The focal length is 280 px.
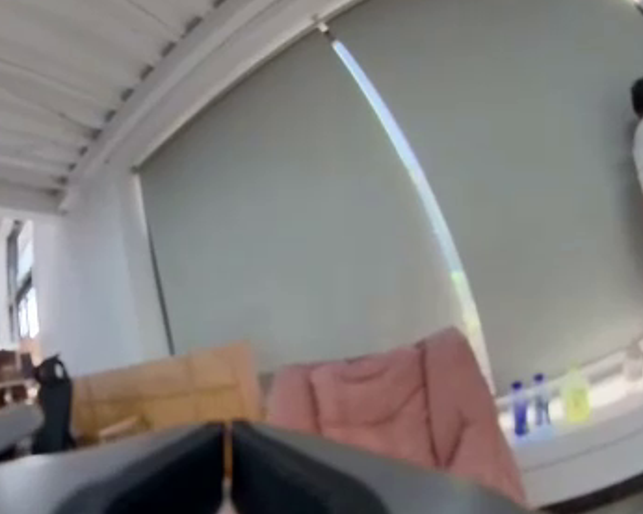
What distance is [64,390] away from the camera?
857 millimetres

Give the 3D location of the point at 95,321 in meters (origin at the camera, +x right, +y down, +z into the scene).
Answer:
(-1.698, 0.488, 1.626)

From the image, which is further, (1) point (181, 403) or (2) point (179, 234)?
(2) point (179, 234)

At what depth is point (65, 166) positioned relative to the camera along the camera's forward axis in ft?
5.733

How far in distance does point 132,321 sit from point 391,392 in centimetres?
155.5

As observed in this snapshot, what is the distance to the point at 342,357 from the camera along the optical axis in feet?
4.078

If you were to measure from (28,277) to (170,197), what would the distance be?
266.8 cm

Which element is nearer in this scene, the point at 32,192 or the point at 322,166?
the point at 322,166

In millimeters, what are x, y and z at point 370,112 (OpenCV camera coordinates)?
(256, -673, 1307)

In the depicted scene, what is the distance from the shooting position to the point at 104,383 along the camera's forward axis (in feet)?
4.596

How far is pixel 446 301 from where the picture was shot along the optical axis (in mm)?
1140

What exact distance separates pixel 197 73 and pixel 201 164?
59.8 cm

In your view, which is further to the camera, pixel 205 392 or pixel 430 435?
pixel 205 392

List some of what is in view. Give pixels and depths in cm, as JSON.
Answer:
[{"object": "chair", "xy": [404, 386], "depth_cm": 80.7}]

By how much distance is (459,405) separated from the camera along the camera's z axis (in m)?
0.656

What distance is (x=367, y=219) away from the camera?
1275mm

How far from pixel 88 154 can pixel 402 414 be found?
2.690 m

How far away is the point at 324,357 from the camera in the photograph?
4.166 feet
